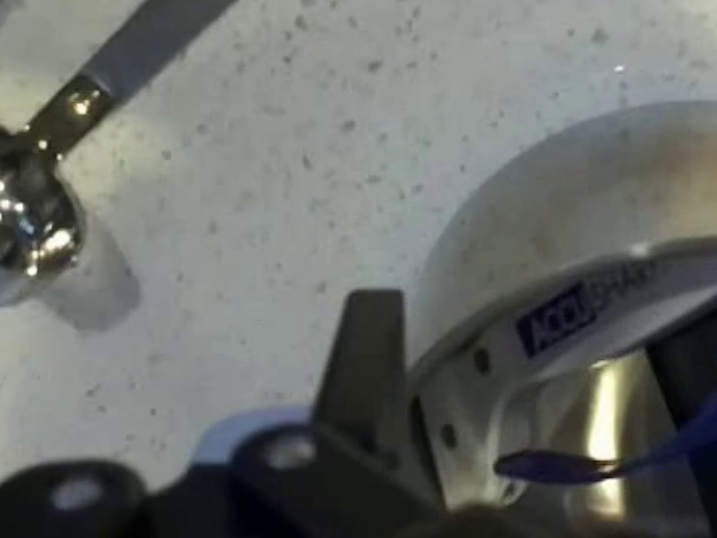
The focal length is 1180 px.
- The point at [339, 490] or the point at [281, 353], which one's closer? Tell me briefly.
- That's the point at [339, 490].
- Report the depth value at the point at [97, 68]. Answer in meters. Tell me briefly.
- Estimated at 0.342 m.
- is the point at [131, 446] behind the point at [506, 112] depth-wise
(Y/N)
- Y
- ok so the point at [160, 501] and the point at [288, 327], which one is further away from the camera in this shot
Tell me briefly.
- The point at [288, 327], it's more distant.
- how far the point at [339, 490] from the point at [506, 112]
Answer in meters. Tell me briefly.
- Roughly 0.230 m in a straight line.
